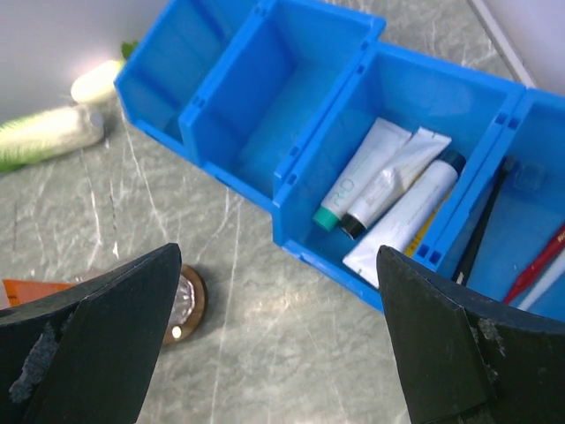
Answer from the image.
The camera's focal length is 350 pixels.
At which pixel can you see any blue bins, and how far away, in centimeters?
291,88, 51.0 cm
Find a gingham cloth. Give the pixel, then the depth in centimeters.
Not in this picture
